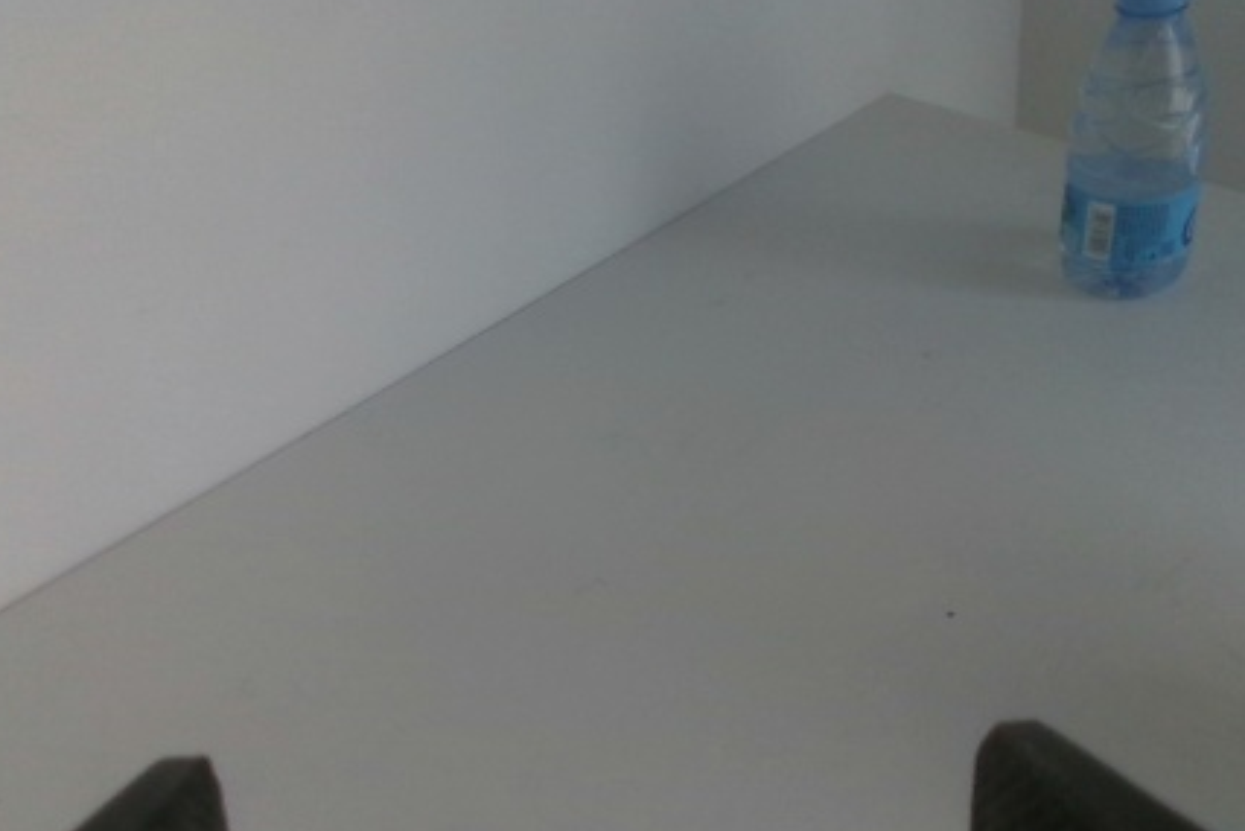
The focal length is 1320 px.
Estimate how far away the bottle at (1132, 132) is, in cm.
60.5
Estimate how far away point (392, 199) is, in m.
0.681
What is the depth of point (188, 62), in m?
0.581
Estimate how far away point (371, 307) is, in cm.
70.5
